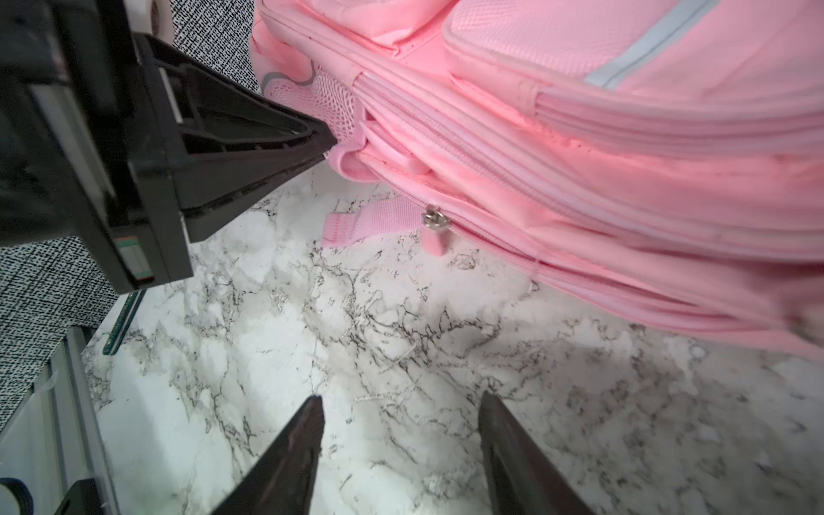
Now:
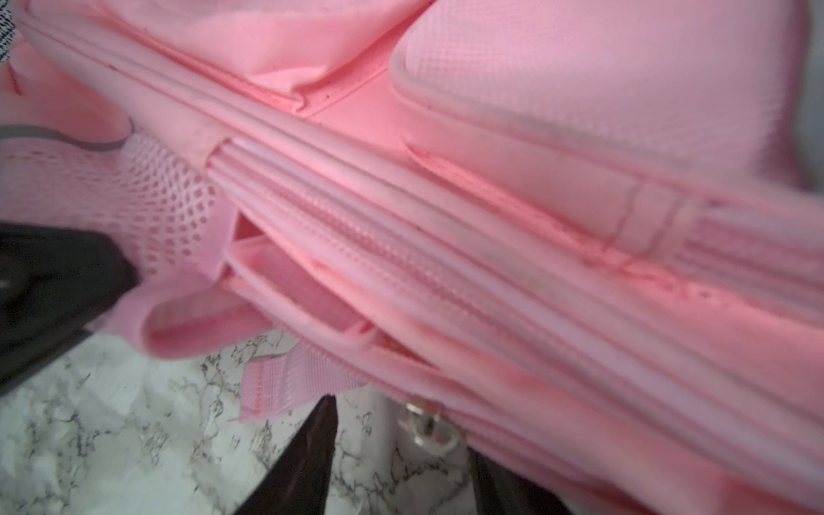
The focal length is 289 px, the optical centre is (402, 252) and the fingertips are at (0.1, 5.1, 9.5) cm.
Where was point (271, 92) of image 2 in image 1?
[382, 46]
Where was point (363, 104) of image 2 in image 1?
[430, 51]
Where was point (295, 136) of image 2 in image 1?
[390, 70]
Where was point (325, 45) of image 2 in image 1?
[410, 16]
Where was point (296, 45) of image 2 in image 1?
[396, 18]
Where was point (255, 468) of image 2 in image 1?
[344, 318]
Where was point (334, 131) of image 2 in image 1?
[409, 67]
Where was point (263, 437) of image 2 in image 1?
[350, 299]
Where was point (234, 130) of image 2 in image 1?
[364, 68]
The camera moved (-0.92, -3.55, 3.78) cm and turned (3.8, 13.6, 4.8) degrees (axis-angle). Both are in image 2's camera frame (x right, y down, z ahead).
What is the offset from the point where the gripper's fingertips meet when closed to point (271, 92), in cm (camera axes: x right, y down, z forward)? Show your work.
Match in image 1: (382, 46)
Lens distortion: small, but non-square pixels can throw off triangulation
Depth ~ 8.9 cm
Right of the camera ~ -4.1 cm
Down from the camera ~ -4.6 cm
From the fingertips = (right, down, depth) - fingertips = (-4.1, -4.6, 8.9) - (0.1, 5.1, 9.5) = (-4.2, -9.7, -0.6) cm
Between the fingers? no
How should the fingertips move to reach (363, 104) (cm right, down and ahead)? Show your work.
Match in image 1: (430, 51)
Lens distortion: small, but non-square pixels can throw off triangulation
Depth ~ 8.7 cm
Right of the camera ~ -1.2 cm
Down from the camera ~ -4.2 cm
From the fingertips = (right, down, depth) - fingertips = (-1.2, -4.2, 8.7) - (0.1, 5.1, 9.5) = (-1.3, -9.3, -0.8) cm
Between the fingers? no
